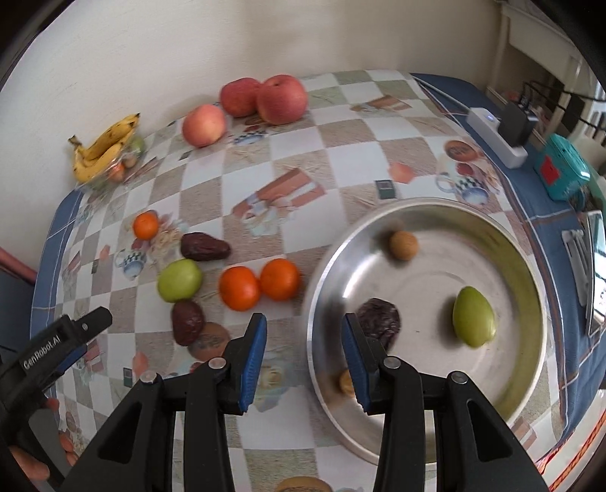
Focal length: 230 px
depth reading for pixel (x=291, y=321):
199 mm
depth reading for pixel (x=474, y=217):
174 mm
depth reading for pixel (x=420, y=256):
200 mm
depth reading for pixel (x=198, y=240):
216 mm
